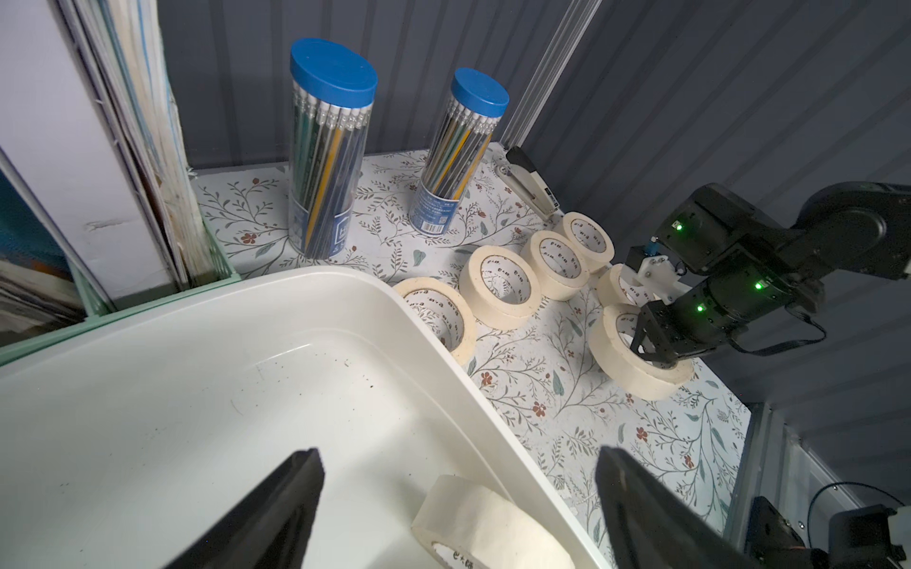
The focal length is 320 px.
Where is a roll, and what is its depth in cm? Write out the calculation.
Location: (438, 303)
Edges: (415, 277), (474, 347)
Apparent size = √((474 − 415)² + (347 − 277)²) = 92 px
Actual size ≈ 10.4 cm
Depth = focal length × actual size ÷ apparent size = 320 × 10.4 ÷ 92 = 36.2 cm
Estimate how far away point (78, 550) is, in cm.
20.2
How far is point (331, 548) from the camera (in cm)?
24.8
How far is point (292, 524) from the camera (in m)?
0.082
